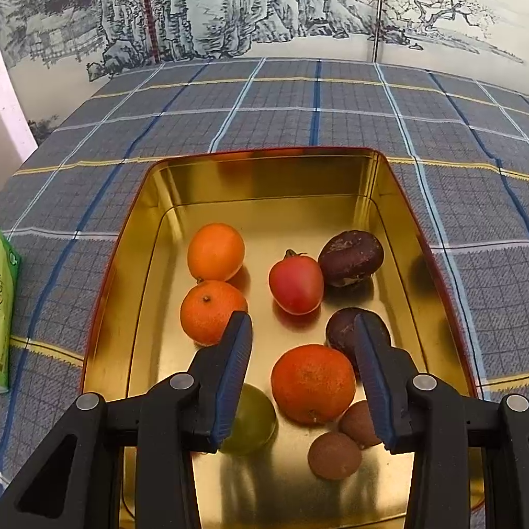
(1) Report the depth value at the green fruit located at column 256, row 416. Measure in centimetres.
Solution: 12.7
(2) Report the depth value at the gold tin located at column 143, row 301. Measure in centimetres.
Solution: 19.5
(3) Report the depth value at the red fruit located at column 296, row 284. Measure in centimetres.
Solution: 17.9
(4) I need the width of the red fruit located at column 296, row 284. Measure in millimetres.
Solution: 35
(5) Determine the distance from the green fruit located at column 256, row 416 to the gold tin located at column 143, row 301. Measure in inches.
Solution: 4.6
